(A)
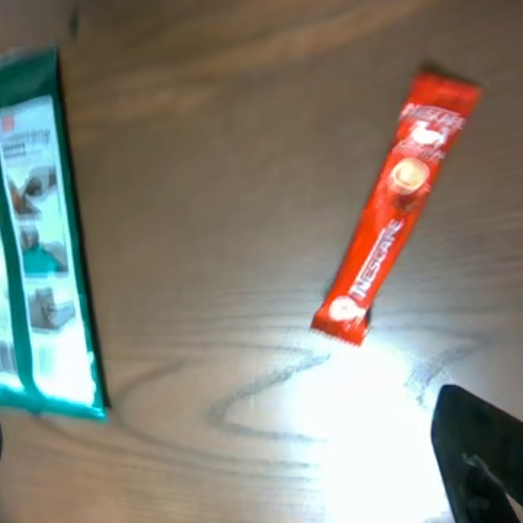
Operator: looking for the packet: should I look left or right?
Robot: right
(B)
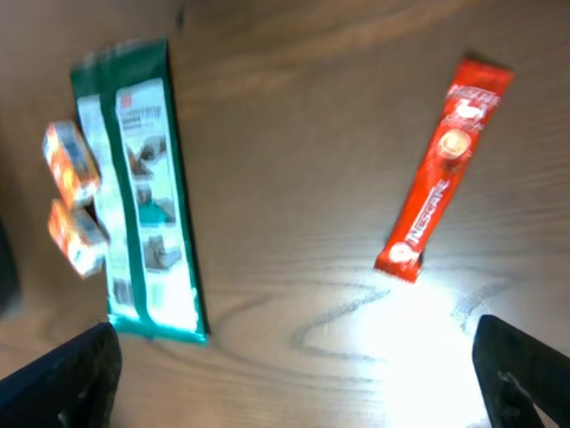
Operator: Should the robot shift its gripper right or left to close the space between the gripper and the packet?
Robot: right
